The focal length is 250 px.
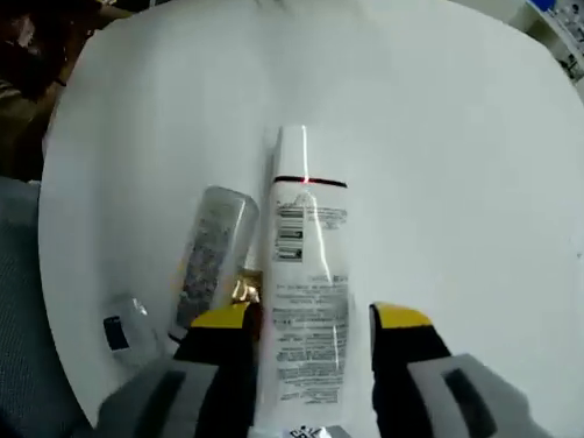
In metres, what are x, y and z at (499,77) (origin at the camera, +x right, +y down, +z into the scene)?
(0.277, -0.186, 0.197)

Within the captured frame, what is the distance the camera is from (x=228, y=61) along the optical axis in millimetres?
174

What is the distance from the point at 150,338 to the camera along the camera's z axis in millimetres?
128

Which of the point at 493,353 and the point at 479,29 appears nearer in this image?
the point at 493,353

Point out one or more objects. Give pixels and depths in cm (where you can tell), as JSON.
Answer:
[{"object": "white table", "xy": [468, 152], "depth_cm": 16.6}, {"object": "silvery tube", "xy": [209, 251], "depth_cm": 11.1}, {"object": "red band", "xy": [311, 181]}]

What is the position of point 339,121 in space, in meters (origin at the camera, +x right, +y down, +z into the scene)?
(0.033, -0.070, 0.164)

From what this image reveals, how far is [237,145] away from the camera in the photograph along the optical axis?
0.516 feet

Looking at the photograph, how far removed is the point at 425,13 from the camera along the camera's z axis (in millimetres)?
214

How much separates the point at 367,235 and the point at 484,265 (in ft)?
0.347

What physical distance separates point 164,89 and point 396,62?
0.213m

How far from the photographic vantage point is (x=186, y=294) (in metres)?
0.107

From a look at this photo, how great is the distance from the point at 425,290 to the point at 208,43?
275 millimetres

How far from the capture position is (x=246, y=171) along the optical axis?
0.504 feet

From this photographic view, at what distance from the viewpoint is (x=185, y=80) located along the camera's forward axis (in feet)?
0.551

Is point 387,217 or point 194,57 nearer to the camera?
point 387,217

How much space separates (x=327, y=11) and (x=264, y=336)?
303mm

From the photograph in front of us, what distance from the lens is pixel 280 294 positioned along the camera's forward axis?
0.113 metres

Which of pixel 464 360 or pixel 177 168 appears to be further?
pixel 177 168
